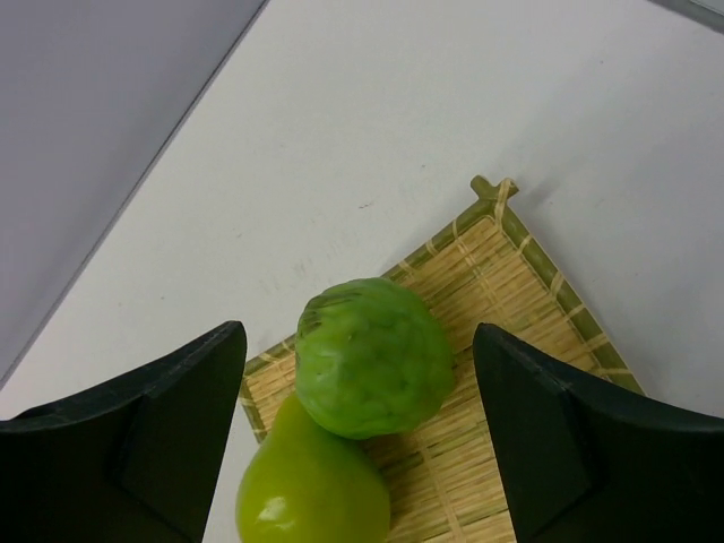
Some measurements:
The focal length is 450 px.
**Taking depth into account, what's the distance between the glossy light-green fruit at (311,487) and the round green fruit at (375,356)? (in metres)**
Approximately 0.062 m.

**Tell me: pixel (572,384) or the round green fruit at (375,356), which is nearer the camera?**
Pixel (572,384), by the look of it.

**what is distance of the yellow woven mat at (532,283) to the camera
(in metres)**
Its depth is about 0.207 m.

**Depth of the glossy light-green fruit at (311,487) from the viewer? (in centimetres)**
18.8 cm from the camera.

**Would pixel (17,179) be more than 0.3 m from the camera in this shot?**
Yes

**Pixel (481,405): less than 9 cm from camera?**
No

